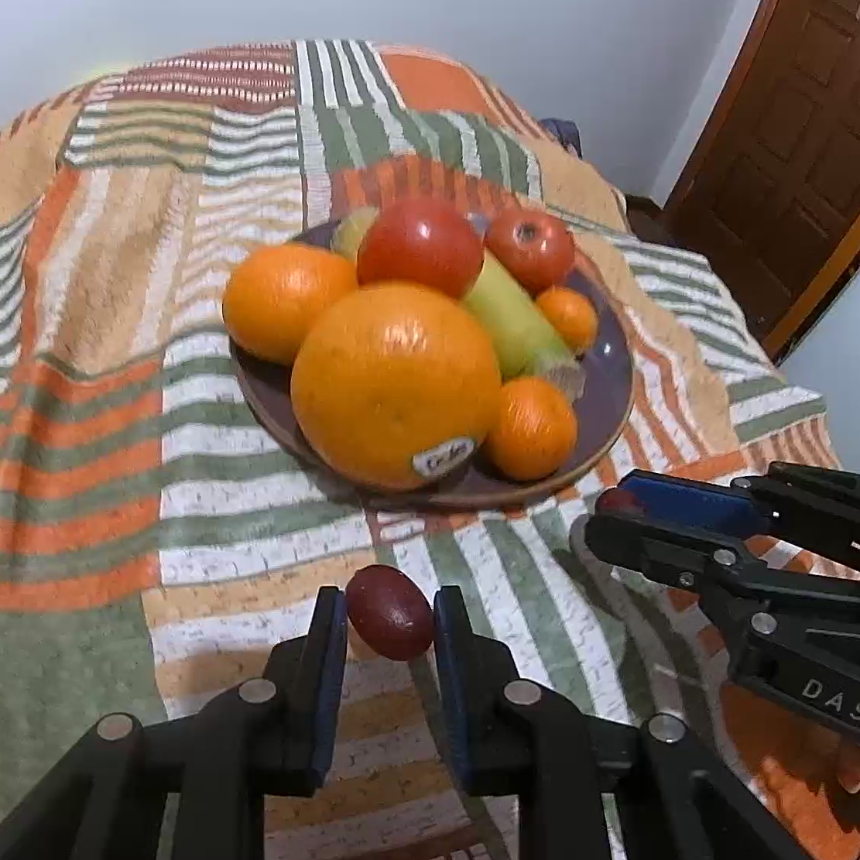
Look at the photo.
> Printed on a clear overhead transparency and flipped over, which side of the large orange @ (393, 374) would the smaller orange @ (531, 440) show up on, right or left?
left
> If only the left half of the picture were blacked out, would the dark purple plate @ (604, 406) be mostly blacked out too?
no
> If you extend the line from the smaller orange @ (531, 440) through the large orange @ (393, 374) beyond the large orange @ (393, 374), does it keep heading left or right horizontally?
left
